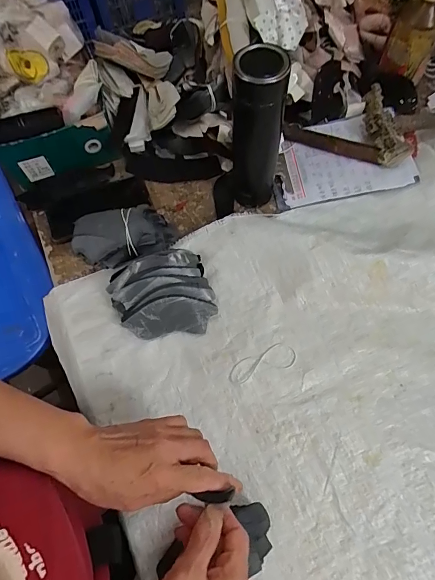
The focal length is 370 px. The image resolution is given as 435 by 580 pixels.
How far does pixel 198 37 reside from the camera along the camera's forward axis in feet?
2.147

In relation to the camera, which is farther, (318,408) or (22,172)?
(22,172)

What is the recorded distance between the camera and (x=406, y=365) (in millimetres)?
492

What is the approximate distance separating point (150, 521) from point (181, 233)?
386 mm

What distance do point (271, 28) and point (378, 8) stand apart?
0.181m

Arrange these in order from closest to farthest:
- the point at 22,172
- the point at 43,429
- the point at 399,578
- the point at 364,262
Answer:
the point at 43,429 < the point at 399,578 < the point at 364,262 < the point at 22,172

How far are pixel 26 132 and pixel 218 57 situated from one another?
0.327m

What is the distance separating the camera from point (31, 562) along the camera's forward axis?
0.227 m

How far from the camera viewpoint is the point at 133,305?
1.644 ft

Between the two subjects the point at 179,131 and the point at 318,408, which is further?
the point at 179,131

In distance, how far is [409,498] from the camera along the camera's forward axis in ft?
1.415

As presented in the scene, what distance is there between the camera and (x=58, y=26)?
590mm

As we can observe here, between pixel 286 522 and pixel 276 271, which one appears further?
pixel 276 271

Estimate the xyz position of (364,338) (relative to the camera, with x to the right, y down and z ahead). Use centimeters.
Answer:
(20.0, 6.5, 51.0)

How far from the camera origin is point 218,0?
23.55 inches

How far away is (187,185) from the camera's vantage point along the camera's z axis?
62.7cm

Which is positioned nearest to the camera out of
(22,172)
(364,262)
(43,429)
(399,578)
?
(43,429)

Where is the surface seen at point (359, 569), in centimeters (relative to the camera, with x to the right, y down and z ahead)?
(15.5, 30.4, 40.7)

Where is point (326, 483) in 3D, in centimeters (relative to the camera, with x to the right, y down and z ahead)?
(12.9, 22.8, 44.0)

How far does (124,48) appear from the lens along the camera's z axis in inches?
23.28

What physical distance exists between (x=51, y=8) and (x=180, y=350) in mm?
568

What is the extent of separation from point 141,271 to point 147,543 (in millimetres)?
325

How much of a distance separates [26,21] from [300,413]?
2.232ft
